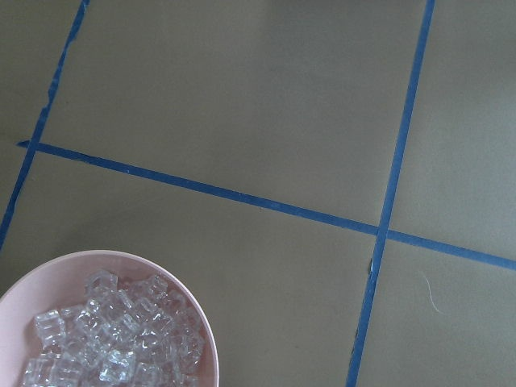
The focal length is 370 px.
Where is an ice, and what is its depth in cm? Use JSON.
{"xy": [49, 322], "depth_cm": 35.1}
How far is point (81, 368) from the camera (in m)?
0.346
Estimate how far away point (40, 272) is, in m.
0.310
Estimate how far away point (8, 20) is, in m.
0.443
